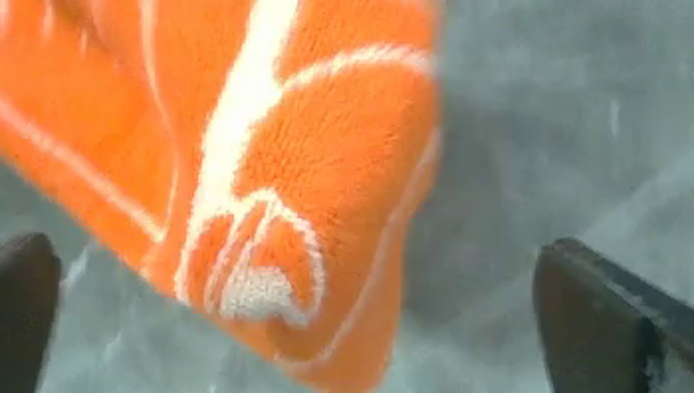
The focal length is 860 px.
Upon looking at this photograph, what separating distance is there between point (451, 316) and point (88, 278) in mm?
158

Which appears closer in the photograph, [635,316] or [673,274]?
[635,316]

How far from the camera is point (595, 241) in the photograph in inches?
13.31

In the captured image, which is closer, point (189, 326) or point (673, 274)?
point (673, 274)

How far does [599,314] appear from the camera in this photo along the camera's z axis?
117 mm

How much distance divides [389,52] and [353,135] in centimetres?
2.0

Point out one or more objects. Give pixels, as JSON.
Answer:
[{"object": "orange towel", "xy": [227, 116]}]

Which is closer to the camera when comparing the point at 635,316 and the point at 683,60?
the point at 635,316

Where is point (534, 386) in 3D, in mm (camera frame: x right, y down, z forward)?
(70, 71, 329)

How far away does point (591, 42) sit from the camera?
0.358m

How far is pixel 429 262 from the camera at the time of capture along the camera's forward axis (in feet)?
1.143

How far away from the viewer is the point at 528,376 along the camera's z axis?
0.330m

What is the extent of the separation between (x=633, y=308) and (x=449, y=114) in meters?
0.261

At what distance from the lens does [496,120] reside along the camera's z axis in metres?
0.358

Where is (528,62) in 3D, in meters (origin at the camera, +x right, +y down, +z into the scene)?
(0.076, -0.057, 0.362)

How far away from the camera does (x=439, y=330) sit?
34.1 centimetres

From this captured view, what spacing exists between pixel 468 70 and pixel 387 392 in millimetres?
137

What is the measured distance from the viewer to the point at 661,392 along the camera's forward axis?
9.6cm
